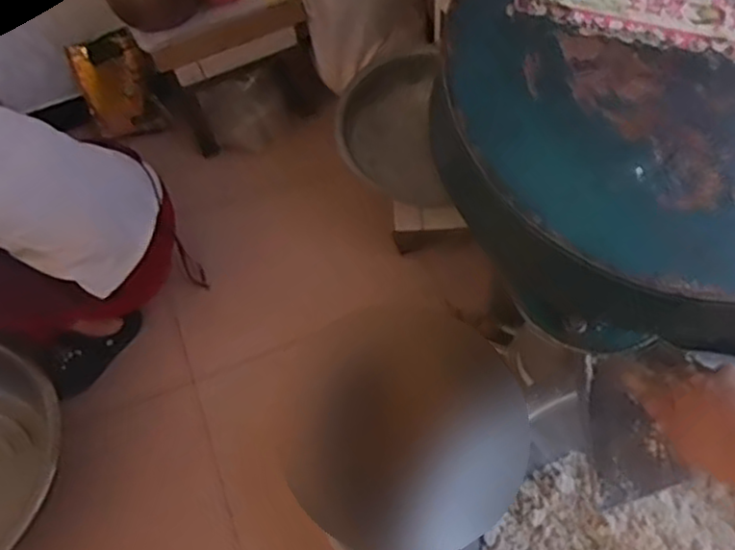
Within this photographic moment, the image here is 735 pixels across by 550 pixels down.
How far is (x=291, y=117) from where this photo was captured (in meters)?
1.829

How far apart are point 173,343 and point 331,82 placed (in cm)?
74.6

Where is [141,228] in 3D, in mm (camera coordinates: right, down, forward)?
(-465, -96, 1475)

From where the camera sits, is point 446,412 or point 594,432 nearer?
point 594,432

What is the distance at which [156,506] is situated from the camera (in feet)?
4.673

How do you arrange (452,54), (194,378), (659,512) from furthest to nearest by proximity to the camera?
1. (194,378)
2. (659,512)
3. (452,54)

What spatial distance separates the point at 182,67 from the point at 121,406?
0.744 meters

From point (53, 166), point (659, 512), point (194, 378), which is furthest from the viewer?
point (194, 378)

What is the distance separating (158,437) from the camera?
4.809 ft

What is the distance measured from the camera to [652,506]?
0.655 metres

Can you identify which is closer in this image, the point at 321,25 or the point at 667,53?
the point at 667,53

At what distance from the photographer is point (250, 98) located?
174.0 cm

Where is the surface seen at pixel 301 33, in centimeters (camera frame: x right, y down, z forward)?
(-15.3, -56.2, 166.1)

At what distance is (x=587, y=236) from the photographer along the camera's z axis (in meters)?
0.359

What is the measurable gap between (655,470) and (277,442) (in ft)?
3.760

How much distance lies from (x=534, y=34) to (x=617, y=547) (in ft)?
1.541

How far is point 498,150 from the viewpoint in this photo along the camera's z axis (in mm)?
379

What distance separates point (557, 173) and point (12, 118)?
1.280 metres

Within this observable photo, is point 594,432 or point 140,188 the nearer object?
point 594,432

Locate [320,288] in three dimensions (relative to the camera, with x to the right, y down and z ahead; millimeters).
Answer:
(-113, 34, 1734)

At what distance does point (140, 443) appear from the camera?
1.457 meters

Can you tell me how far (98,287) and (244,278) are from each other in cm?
37.2

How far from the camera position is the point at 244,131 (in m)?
1.801
